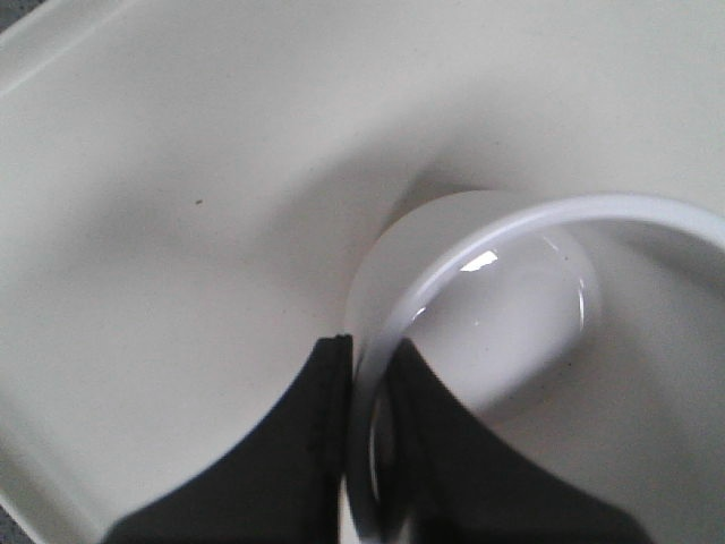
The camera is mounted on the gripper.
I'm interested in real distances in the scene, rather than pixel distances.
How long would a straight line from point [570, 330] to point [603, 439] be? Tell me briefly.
Straight line: 3 cm.
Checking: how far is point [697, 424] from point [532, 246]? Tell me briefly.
6 cm
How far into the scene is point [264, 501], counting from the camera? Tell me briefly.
That's 6 cm.
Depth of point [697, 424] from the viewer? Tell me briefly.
That's 15 cm.
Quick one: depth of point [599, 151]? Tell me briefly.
19 cm, roughly.
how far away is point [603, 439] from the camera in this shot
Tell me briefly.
Approximately 16 cm.
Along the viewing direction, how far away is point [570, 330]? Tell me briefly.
Somewhere near 18 cm.
